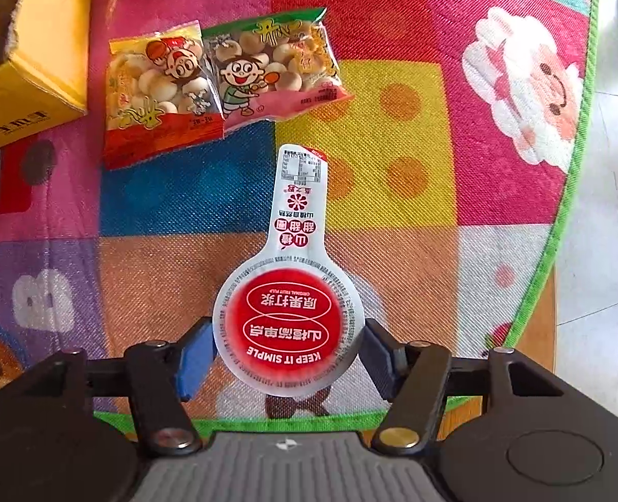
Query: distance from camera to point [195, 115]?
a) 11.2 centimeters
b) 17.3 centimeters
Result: b
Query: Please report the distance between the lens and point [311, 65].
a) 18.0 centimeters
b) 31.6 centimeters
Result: a
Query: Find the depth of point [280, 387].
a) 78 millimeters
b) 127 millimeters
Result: b
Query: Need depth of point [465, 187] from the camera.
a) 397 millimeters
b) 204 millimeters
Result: b
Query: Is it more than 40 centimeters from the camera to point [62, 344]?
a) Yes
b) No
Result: b
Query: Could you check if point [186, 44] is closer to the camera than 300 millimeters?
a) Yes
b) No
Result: a
